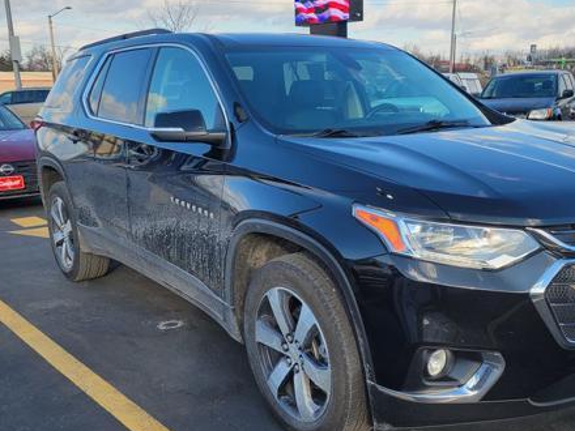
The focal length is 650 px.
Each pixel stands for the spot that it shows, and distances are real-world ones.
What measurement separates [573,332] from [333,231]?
940 mm

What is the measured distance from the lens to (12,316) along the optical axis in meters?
4.75

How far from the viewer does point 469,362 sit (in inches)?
89.7

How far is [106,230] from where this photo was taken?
4.60m

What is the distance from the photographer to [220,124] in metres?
3.25

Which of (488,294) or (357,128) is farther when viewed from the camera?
(357,128)

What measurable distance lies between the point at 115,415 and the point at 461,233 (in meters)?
2.00

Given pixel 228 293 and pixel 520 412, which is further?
pixel 228 293

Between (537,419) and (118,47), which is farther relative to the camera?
(118,47)

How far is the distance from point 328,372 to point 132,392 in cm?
137

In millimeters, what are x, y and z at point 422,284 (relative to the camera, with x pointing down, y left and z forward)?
(238, -470, 2230)

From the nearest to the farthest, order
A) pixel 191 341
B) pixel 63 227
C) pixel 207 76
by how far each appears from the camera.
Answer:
pixel 207 76, pixel 191 341, pixel 63 227

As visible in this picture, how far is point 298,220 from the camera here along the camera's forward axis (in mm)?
2652

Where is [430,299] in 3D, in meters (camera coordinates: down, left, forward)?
(0.29, -0.50, 2.22)

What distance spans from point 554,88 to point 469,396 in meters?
12.4

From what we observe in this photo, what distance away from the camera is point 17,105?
859 inches

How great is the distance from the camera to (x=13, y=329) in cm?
449

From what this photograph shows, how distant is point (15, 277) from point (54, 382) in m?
2.43

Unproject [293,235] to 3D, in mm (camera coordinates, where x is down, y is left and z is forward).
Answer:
(84, -25, 2684)

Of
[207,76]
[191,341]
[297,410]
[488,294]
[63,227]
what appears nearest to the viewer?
[488,294]

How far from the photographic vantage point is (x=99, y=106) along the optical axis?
4633mm

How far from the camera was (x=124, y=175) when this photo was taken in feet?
13.6

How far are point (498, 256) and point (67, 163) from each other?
12.4 ft
